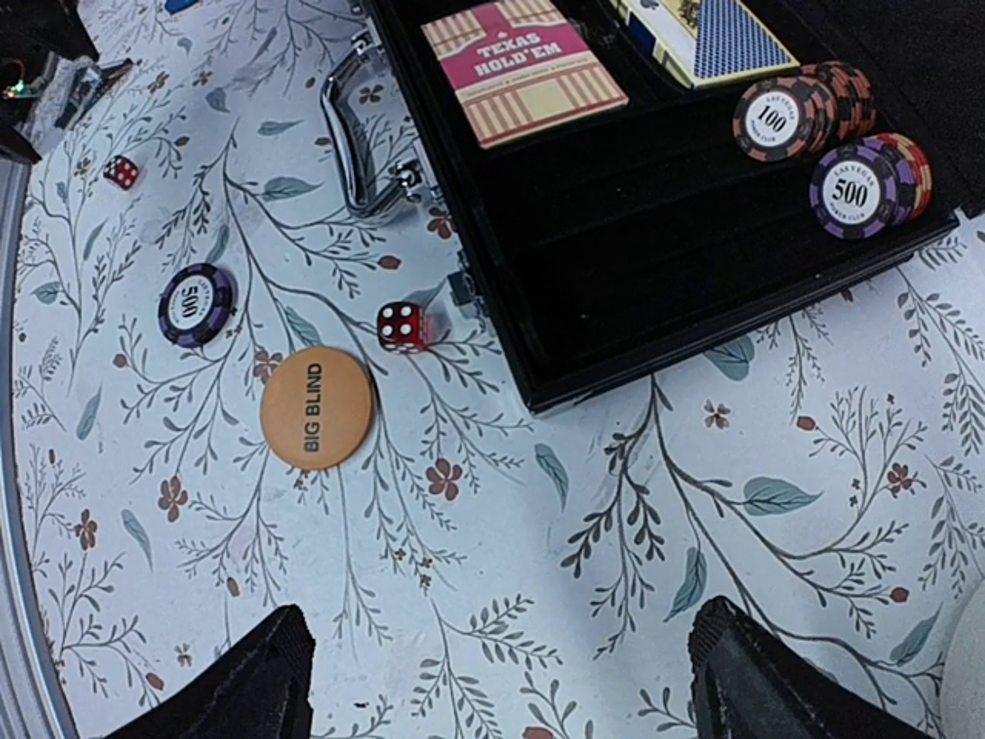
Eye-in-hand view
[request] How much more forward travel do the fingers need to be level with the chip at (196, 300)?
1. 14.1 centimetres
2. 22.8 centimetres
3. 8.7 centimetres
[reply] 1
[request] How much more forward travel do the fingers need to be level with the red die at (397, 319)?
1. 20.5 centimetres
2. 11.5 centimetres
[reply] 2
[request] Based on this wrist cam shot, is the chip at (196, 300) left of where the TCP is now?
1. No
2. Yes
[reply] 2
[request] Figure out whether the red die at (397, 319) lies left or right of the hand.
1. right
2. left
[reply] 2
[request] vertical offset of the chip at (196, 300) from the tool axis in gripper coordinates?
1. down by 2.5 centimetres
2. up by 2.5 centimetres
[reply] 2
